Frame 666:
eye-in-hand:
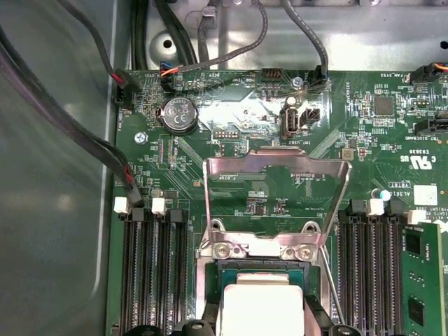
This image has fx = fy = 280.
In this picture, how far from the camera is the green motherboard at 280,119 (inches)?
6.6
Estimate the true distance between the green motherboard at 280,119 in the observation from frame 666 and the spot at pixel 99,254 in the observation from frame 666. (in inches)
5.2
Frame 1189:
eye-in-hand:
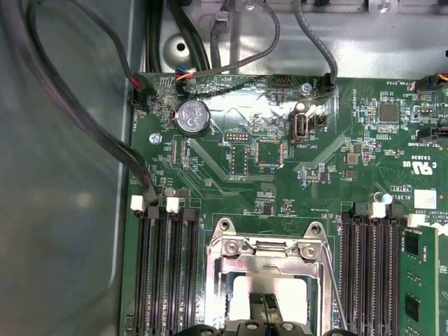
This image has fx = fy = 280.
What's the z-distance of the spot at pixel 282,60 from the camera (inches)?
7.5
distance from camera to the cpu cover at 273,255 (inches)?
6.4
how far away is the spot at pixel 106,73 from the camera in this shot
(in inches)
5.9
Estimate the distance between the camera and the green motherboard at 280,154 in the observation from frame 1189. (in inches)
6.8
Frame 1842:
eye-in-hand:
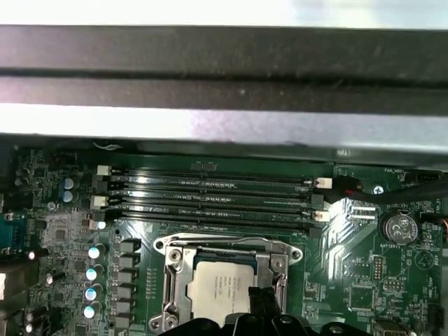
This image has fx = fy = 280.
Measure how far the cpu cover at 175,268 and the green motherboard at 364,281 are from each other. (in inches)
5.0
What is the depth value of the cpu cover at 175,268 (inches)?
7.5
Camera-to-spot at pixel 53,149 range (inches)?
7.9
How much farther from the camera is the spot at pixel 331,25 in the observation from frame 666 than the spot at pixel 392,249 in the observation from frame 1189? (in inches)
1.0
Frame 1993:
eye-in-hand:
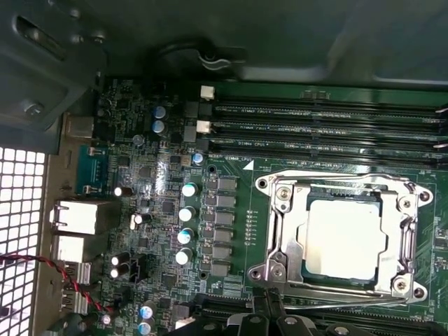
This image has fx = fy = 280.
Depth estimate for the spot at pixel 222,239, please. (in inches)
6.6
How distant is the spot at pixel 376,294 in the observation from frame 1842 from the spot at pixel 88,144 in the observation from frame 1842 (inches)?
8.6
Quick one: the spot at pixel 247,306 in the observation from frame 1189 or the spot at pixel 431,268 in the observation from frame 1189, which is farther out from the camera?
spot at pixel 247,306 in the observation from frame 1189
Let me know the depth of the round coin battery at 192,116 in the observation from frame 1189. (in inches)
6.7
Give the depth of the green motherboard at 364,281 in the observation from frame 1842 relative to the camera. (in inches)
7.3
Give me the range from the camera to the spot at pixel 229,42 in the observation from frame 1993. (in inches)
5.4
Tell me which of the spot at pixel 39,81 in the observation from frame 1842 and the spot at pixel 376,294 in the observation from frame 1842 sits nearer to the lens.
spot at pixel 39,81 in the observation from frame 1842
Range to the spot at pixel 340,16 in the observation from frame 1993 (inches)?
4.3
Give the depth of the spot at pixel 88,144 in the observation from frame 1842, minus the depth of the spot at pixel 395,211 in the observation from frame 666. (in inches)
1.8
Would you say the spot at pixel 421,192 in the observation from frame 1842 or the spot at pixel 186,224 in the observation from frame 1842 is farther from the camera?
spot at pixel 186,224 in the observation from frame 1842
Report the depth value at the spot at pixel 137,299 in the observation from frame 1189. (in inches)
6.6
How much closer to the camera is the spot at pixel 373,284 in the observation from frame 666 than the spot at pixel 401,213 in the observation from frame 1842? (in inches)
0.9
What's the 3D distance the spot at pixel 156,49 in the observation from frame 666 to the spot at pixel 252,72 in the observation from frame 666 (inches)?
2.8
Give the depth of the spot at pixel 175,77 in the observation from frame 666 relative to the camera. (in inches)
6.8
